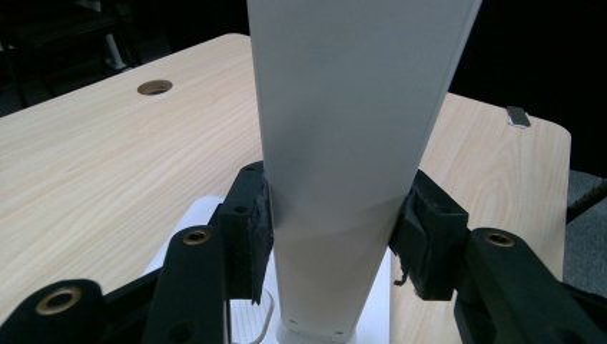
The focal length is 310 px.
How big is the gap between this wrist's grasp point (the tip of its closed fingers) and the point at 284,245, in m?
0.027

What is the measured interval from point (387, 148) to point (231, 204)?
40 mm

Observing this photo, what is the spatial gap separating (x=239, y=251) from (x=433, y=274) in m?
0.047

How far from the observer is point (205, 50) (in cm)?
56.3

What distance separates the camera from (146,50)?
1860 millimetres

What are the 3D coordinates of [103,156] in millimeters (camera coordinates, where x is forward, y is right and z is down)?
(333, -214, -16)

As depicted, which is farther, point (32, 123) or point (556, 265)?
point (32, 123)

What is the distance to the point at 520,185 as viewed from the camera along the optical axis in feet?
1.027

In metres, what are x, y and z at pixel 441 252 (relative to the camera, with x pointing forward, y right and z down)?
(0.074, 0.034, 0.020)

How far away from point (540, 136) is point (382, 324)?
0.335 m

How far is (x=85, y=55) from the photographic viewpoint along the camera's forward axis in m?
1.575

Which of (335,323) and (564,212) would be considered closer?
(335,323)

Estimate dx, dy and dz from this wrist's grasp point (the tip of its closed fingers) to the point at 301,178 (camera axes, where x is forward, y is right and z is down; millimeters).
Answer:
(-31, -11, -5)

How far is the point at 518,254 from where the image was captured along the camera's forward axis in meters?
0.064

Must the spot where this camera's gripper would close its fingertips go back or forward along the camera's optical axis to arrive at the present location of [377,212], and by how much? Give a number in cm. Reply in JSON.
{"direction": "back", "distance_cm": 2.7}

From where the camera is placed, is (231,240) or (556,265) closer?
(231,240)

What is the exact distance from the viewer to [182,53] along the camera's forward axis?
0.553 metres

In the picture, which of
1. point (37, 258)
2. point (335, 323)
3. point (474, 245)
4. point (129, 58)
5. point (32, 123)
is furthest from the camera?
point (129, 58)

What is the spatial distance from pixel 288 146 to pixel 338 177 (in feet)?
0.050

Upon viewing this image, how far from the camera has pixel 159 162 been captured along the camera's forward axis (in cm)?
32.7

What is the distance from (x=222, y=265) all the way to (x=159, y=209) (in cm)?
24.7

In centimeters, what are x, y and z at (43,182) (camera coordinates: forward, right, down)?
(30.2, -25.3, 1.1)

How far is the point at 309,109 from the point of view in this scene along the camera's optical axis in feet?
0.221

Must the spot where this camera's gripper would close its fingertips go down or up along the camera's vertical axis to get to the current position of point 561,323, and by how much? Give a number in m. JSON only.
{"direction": "down", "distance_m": 0.017}

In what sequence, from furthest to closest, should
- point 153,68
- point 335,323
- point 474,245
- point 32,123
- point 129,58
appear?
point 129,58 > point 153,68 > point 32,123 > point 335,323 > point 474,245

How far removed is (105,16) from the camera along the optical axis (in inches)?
52.07

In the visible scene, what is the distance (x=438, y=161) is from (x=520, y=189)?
0.081 metres
